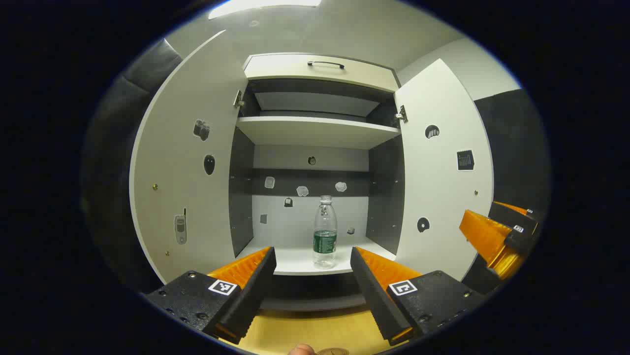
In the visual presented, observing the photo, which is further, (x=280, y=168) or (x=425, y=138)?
(x=280, y=168)

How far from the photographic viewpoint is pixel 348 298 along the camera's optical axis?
0.38 metres

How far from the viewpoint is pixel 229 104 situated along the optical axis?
0.903 ft

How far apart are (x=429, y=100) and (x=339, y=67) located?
294 mm

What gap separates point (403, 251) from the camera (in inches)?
12.87

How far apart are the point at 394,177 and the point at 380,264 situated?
0.40 metres

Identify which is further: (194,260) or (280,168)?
(280,168)

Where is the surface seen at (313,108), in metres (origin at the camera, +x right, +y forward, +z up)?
(0.000, 0.588, 0.339)

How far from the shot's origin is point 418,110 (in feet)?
0.99

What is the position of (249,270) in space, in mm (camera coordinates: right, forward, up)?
(-50, 96, -80)

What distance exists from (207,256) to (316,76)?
0.55m

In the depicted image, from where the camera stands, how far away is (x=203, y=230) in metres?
0.20

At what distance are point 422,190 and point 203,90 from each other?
1.607ft

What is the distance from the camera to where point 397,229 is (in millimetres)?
395

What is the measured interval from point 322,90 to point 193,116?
413 mm

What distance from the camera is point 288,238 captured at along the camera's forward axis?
1.934 ft

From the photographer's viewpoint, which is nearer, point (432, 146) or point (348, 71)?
point (432, 146)

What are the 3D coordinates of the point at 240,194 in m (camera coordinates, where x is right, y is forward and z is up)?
(-0.223, 0.440, -0.045)

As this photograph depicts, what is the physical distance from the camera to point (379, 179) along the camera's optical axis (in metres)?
0.54

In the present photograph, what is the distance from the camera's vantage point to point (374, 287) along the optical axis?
0.232 feet

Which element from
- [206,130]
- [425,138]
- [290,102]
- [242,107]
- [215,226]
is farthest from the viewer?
[290,102]

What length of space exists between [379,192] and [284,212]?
1.214 ft

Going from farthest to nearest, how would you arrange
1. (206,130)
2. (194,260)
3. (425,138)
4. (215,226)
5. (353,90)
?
(353,90), (425,138), (215,226), (206,130), (194,260)
